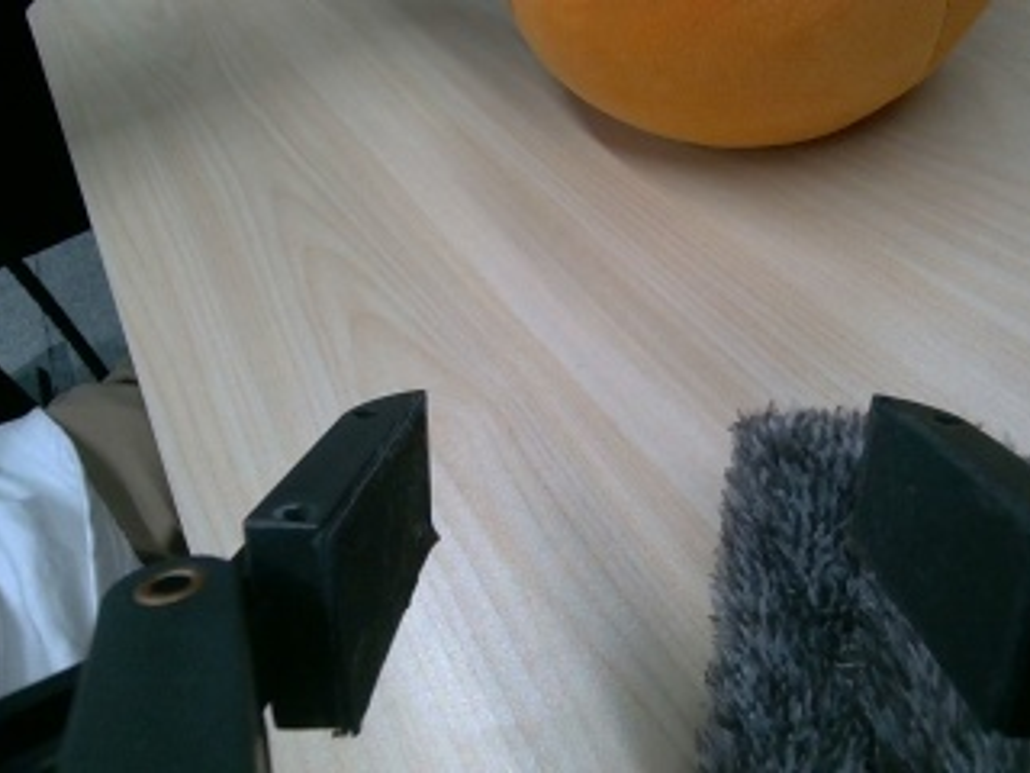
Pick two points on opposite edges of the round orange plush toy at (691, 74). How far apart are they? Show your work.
Physical size: about 9.8 cm
Edges: (552, 74), (928, 74)
Size in the image = 928 - 552 = 376 px
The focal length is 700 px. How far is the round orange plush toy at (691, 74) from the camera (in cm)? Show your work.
Distance = focal length * physical size / size in the image = 700 * 9.8 / 376 = 18.2 cm
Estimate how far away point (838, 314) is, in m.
0.168
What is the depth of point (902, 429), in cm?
8.6
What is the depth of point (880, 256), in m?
0.173
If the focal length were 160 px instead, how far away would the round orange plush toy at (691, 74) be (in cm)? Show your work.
Distance = focal length * physical size / size in the image = 160 * 9.8 / 376 = 4.2 cm
